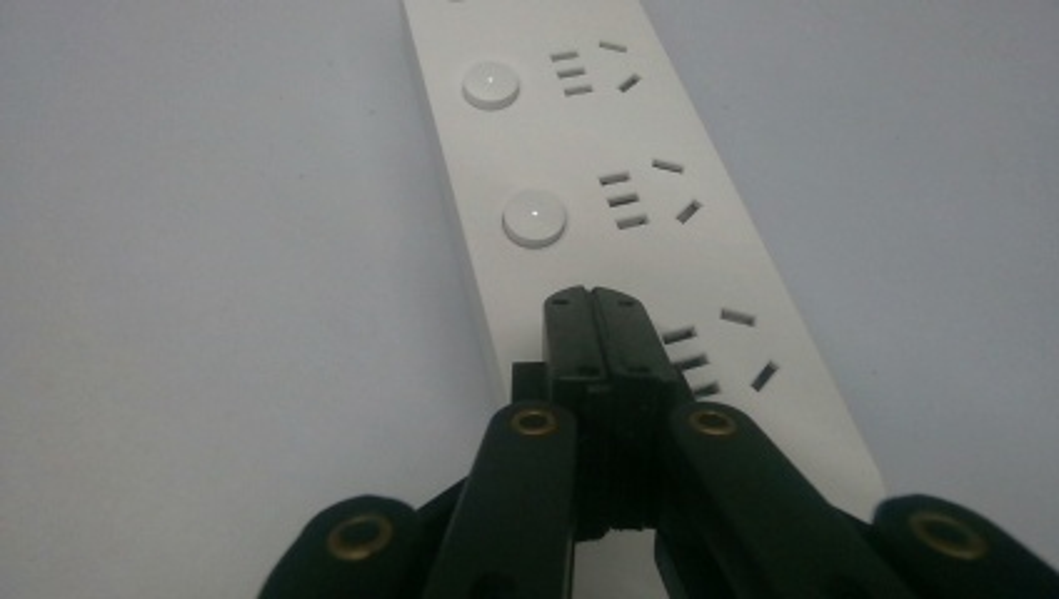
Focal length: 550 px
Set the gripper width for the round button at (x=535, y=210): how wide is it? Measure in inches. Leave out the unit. 0.6
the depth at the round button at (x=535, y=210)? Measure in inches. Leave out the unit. 4.8
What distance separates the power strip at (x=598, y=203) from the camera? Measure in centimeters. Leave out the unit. 12.6
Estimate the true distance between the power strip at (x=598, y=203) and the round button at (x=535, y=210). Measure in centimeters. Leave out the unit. 1.5
